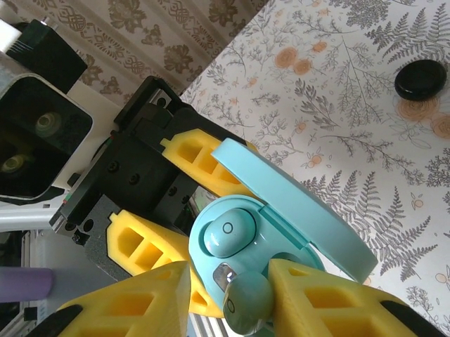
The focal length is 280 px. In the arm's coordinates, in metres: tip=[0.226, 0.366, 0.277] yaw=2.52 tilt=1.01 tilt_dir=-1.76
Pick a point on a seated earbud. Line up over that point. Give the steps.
Seated earbud: pixel (226, 232)
Spot straight below the gripper: (242, 273)
Error right in the image ≈ -0.001 m
Error up in the image ≈ 0.014 m
Image right, in the arm's axes = (cos(yaw), sin(yaw)) = (cos(2.52), sin(2.52)) = (-0.813, 0.582)
Image up, in the arm's axes = (-sin(yaw), cos(yaw)) = (-0.582, -0.813)
Move = error right × image right + error up × image up = -0.001 × (-0.813, 0.582) + 0.014 × (-0.582, -0.813) = (-0.007, -0.012) m
New position = tip + move = (0.226, 0.366) + (-0.007, -0.012) = (0.219, 0.354) m
Length of the move = √((-0.007)² + (-0.012)²) = 0.014 m
Lined up to begin with (within 0.02 m)? 0.014 < 0.02, so yes
